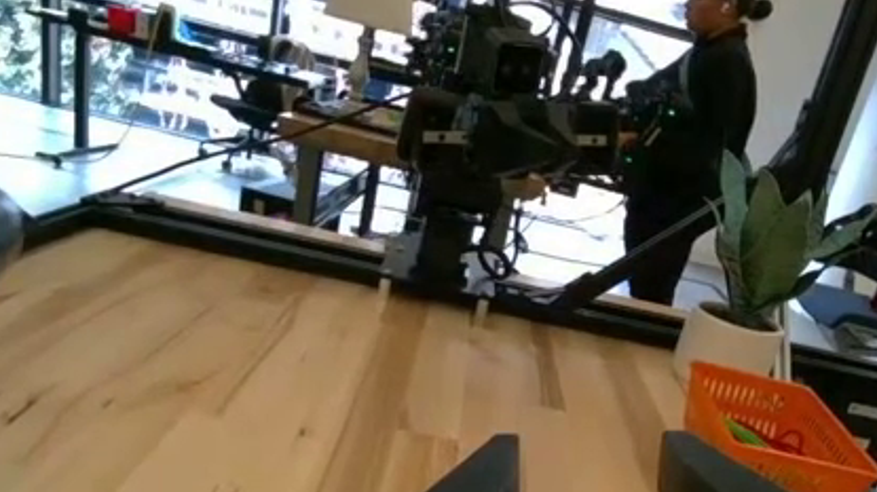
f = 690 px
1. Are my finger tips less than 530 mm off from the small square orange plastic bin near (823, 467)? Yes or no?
Yes.
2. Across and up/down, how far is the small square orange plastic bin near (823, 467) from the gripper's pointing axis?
183 mm right / 179 mm down.
